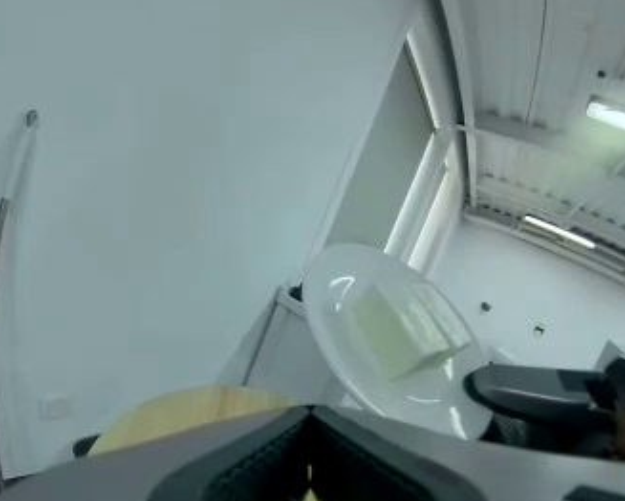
[INFO] pixel column 570, row 218 distance from lens: 11 feet.
[INFO] camera-nearest of pixel column 129, row 360 and pixel column 440, row 266: Pixel column 129, row 360.
[INFO] dist pixel column 440, row 266 to pixel column 518, row 104: 10 feet.
[INFO] pixel column 266, row 37 distance from pixel column 69, row 197: 2 feet.
[INFO] d_depth(pixel column 518, row 104, pixel column 266, row 37): 5 feet.
[INFO] pixel column 388, row 178 distance to camera: 7 feet.
[INFO] direct distance pixel column 129, row 360–pixel column 388, row 178: 7 feet.
